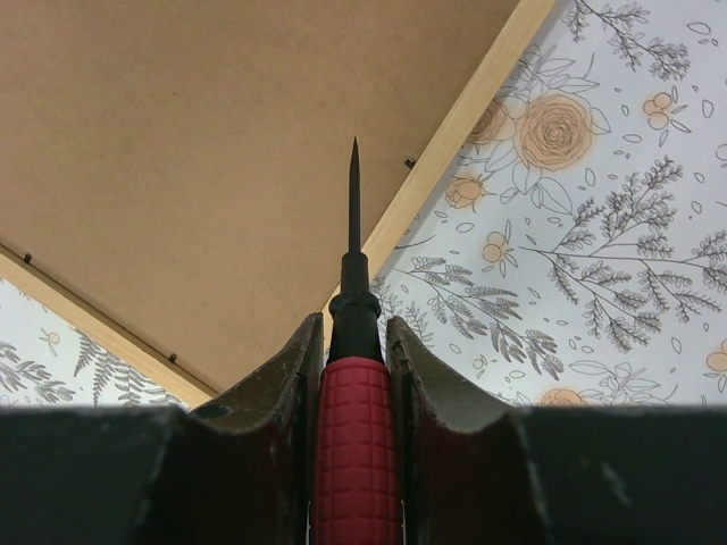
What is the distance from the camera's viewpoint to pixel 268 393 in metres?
0.09

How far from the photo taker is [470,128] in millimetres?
230

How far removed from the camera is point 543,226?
0.25m

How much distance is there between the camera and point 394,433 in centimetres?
10.8

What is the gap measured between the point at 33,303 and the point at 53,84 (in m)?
0.15

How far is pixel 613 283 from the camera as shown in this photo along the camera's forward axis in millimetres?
246

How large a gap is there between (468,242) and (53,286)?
272 mm

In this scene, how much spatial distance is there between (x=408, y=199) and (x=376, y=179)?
22 millimetres

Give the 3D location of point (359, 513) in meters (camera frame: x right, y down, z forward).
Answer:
(0.000, 0.049, 0.090)

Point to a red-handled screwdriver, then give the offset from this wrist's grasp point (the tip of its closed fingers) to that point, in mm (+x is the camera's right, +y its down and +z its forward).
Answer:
(354, 443), offset (1, 21, -49)

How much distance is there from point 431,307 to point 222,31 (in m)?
0.20

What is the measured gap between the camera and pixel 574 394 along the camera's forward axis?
262 mm

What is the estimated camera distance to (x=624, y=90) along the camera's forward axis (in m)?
0.23

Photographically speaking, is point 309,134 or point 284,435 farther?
point 309,134

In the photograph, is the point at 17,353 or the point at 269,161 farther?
the point at 17,353

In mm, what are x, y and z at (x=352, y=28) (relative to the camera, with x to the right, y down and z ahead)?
(-5, -132, 237)

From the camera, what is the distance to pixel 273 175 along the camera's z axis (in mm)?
259

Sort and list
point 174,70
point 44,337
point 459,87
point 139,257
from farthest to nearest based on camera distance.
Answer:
point 44,337, point 139,257, point 174,70, point 459,87
